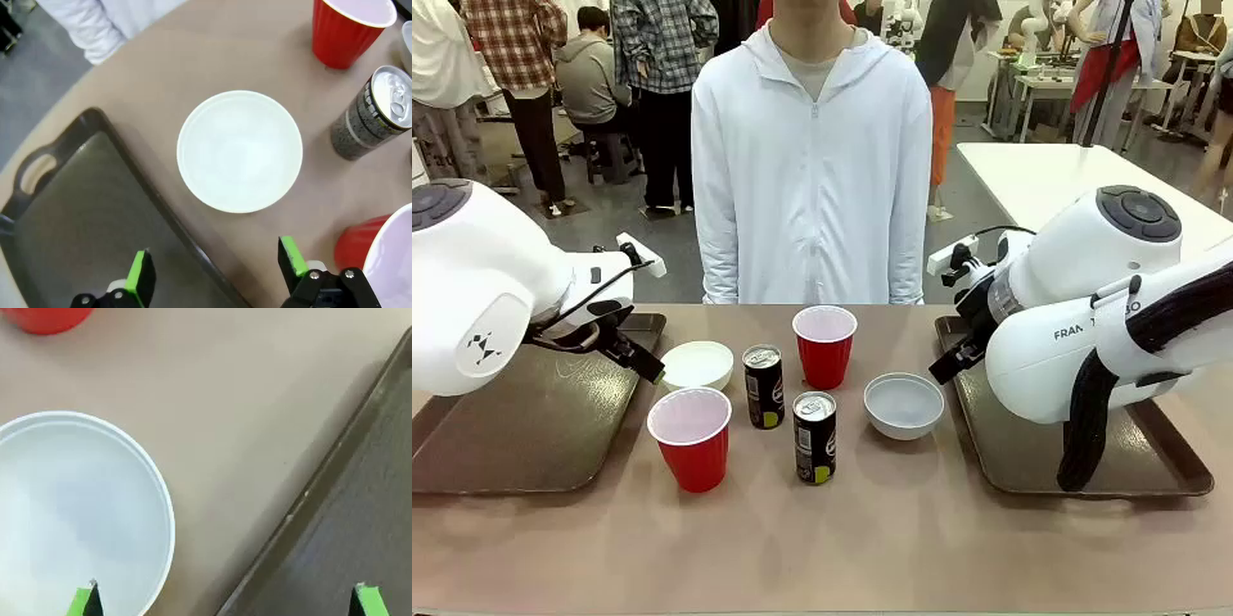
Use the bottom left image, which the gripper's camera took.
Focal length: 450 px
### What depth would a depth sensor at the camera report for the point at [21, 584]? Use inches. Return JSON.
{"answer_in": 9.1}

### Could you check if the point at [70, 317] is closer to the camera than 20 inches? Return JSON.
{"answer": true}

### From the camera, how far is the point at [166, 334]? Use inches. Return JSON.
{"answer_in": 10.6}

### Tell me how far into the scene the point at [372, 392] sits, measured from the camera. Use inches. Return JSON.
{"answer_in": 9.8}

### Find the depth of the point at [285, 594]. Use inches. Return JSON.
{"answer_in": 9.6}

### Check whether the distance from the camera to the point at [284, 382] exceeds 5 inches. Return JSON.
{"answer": true}

